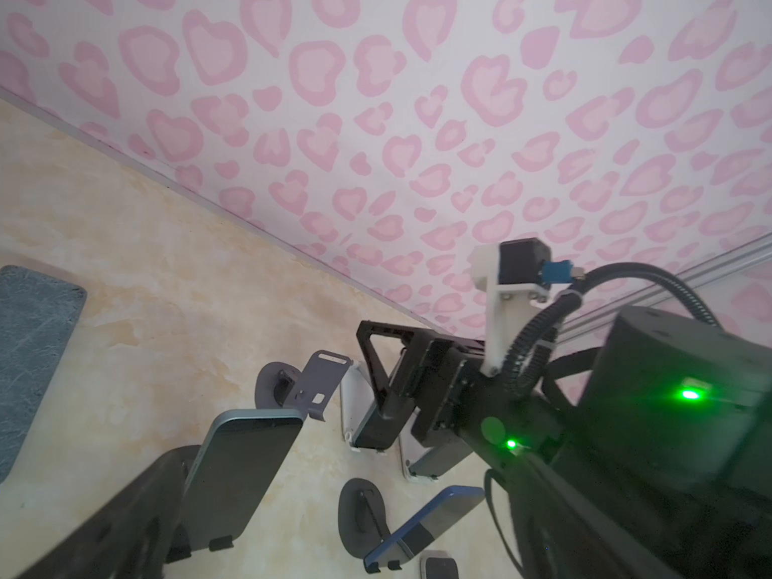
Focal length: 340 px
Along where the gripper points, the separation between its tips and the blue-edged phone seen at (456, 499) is 5.9 in.
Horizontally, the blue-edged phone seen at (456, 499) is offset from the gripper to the right.
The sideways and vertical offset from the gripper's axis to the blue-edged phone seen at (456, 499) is 4.4 in right and 10.0 in down.
